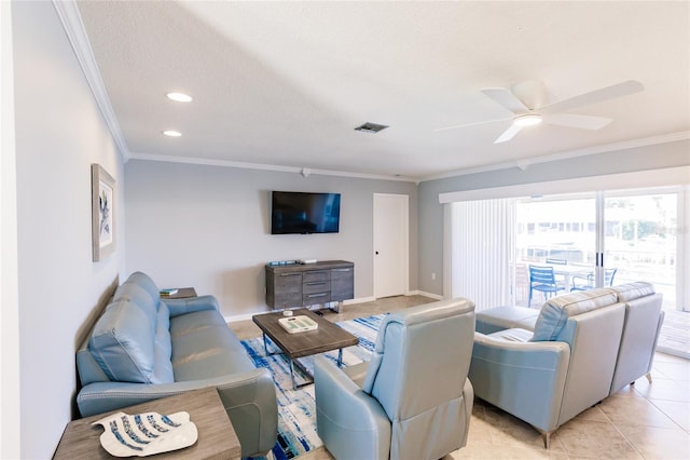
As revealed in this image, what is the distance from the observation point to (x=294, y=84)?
2.14 meters

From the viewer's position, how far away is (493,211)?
17.0 feet

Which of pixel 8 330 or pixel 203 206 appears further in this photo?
pixel 203 206

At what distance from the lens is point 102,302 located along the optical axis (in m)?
2.41

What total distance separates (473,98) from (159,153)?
3.79 metres

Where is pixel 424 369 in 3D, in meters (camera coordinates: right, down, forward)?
(0.39, 0.68, 1.60)

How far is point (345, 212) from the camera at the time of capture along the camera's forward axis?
577 centimetres

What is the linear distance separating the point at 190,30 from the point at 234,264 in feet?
11.9

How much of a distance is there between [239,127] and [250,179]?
1839mm

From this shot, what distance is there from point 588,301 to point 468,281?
343 centimetres

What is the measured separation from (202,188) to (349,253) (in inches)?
104

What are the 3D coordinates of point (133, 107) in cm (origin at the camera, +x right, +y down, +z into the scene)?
(-164, -95, 253)

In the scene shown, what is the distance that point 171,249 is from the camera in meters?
4.36

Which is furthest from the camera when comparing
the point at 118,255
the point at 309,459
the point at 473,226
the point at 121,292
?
the point at 473,226

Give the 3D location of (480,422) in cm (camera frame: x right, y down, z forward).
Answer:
(100, 142, 241)

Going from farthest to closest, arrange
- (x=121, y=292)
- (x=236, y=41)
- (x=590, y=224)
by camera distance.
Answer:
(x=590, y=224)
(x=121, y=292)
(x=236, y=41)

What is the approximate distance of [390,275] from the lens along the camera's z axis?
635 cm

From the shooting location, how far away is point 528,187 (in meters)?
4.51

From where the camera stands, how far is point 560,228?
4.55 meters

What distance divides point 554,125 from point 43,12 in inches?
140

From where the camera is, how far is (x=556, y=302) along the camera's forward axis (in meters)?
2.13

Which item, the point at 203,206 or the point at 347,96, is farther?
the point at 203,206
